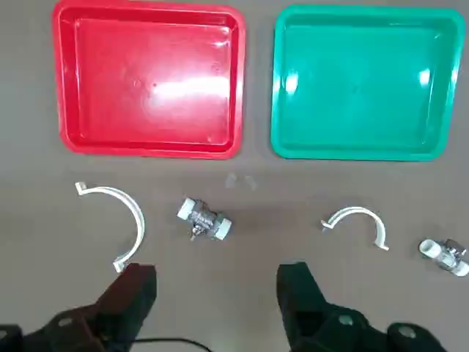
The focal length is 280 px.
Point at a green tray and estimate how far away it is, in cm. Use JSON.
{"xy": [282, 89], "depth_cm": 52.0}
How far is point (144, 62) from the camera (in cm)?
52.1
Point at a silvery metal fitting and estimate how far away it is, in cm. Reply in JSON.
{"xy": [204, 218], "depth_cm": 53.5}
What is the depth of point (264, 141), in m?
0.552
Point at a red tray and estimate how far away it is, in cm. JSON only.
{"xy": [66, 109], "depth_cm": 51.5}
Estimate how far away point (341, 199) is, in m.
0.577
